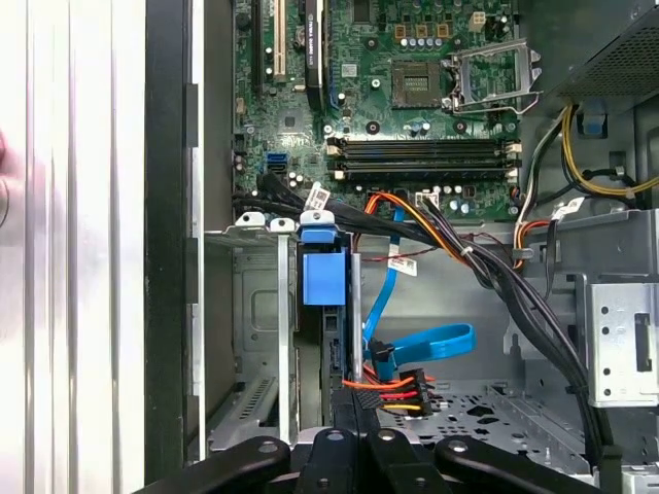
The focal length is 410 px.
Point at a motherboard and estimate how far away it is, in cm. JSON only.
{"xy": [351, 100], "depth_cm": 35.2}
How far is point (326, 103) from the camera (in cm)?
33.9
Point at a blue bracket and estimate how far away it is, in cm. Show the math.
Pixel: (445, 342)
Endpoints: (375, 366), (474, 331)
Size in the image = sqrt((474 - 375)^2 + (366 - 331)^2) = 105 px
Real size ≈ 5.9 cm
Depth = focal length * real size / size in the image = 410 * 5.9 / 105 = 23.0 cm
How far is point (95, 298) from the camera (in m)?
0.37
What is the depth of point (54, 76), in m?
0.38
